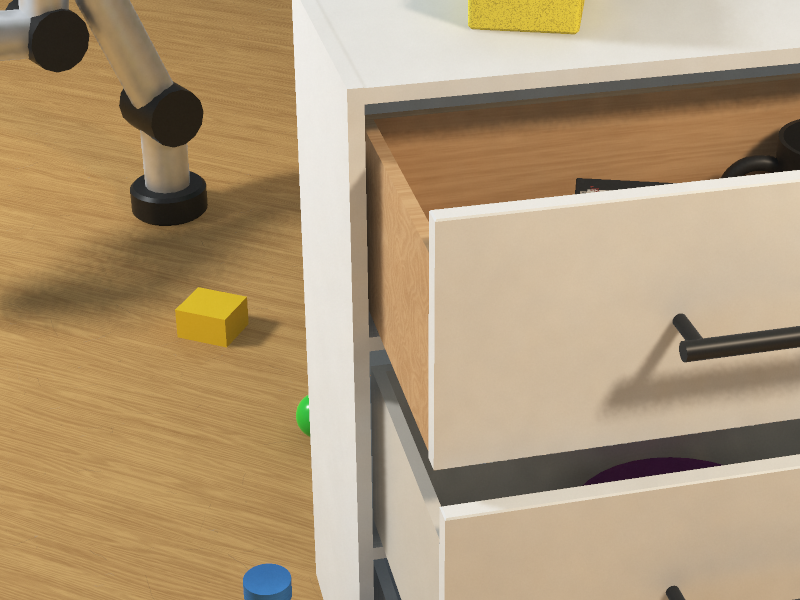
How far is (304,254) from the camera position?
3.671 feet

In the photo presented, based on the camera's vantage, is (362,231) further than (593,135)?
No

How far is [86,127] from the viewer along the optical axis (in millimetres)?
2062

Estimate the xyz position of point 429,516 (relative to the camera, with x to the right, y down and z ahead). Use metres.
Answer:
(0.016, 0.120, 0.867)

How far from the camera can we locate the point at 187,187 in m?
1.823

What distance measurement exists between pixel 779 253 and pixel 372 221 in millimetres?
246

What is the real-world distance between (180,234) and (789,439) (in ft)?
2.918

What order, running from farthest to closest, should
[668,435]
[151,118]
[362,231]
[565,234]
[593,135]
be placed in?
[151,118] → [593,135] → [362,231] → [668,435] → [565,234]

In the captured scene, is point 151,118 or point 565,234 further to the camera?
point 151,118

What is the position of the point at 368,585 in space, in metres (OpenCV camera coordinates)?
(-0.021, 0.191, 1.047)

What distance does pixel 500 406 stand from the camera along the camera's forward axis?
820mm

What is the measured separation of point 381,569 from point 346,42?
1.207 feet

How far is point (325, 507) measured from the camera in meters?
1.169

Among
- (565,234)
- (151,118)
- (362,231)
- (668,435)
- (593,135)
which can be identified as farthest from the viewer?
(151,118)

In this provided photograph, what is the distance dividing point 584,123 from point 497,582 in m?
0.295

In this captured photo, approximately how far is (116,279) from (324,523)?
23.92 inches

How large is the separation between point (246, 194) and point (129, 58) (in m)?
0.250

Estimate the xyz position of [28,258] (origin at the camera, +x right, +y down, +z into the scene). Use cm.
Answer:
(-41.4, -4.6, 174.8)

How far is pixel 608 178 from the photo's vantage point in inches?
39.02

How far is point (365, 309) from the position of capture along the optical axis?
3.089 ft

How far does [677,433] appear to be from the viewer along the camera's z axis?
2.809 feet

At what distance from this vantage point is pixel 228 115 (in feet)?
6.869
